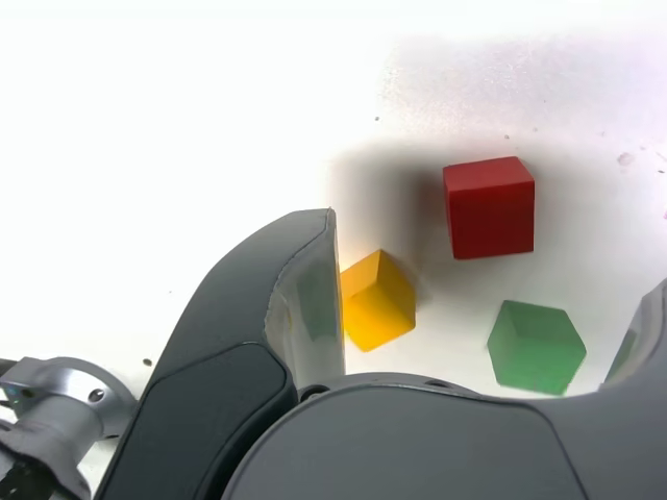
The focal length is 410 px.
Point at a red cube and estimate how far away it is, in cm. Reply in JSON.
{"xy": [490, 206], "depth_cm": 19.9}
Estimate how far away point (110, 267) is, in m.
0.311
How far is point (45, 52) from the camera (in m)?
0.237
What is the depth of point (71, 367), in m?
0.368
